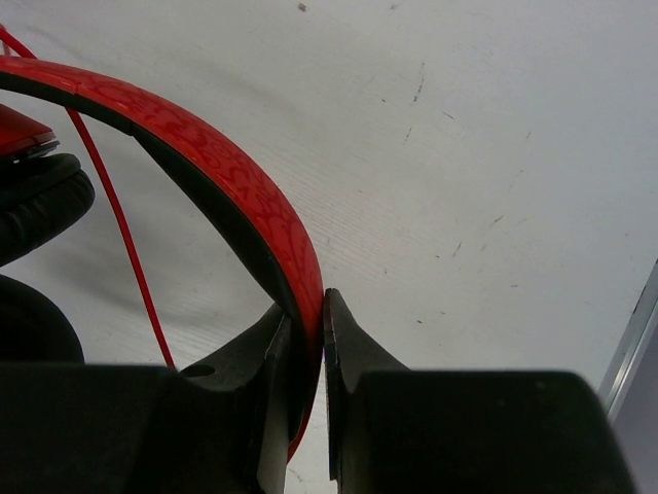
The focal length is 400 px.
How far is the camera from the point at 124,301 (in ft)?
0.987

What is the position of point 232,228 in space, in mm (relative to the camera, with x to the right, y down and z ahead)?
(-26, -6, 108)

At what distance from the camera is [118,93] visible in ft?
0.338

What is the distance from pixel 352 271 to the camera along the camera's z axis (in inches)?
12.93

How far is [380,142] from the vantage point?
0.326 m

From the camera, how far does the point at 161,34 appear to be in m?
0.294

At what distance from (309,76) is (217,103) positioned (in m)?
0.074

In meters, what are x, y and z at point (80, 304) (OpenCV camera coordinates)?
(-0.184, 0.038, 0.296)

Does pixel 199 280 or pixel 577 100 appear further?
pixel 577 100

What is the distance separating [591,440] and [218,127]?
313 mm

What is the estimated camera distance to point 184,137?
103 mm

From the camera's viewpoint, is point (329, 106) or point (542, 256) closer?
point (329, 106)

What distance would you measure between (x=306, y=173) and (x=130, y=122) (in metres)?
0.222

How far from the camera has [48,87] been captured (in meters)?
0.099

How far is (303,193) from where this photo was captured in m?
0.318

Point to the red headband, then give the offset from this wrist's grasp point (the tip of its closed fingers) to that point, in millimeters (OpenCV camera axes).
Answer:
(239,177), offset (-18, -37, -41)

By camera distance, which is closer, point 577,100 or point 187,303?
point 187,303

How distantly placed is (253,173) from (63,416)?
3.55 inches
